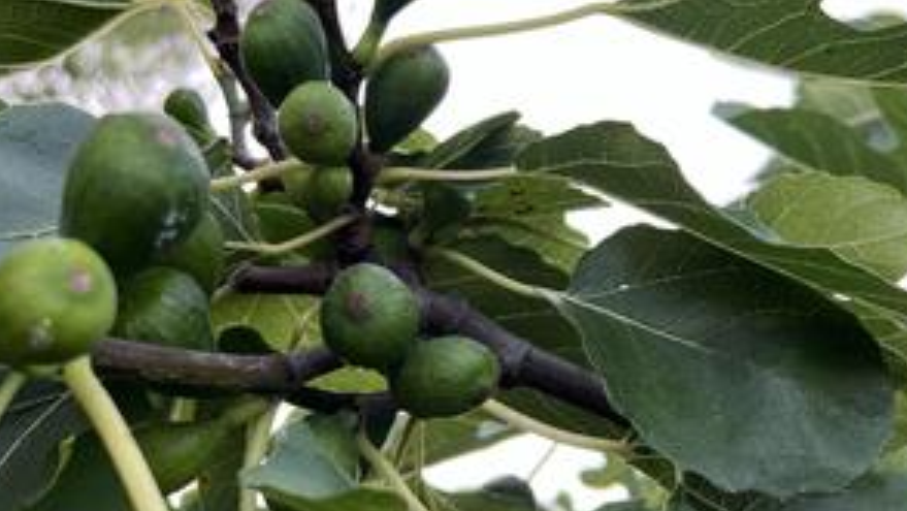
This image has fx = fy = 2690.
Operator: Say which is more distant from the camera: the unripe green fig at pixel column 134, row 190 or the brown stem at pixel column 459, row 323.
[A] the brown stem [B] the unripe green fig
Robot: A
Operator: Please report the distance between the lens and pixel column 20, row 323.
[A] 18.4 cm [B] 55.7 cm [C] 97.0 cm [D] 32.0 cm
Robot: B
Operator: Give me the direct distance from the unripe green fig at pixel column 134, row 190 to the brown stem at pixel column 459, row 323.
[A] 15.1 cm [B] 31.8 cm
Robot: A
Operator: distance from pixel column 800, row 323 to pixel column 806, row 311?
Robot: 0.4 cm
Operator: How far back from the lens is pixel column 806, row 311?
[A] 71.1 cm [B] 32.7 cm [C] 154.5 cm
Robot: A
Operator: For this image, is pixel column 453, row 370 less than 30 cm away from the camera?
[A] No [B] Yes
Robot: A
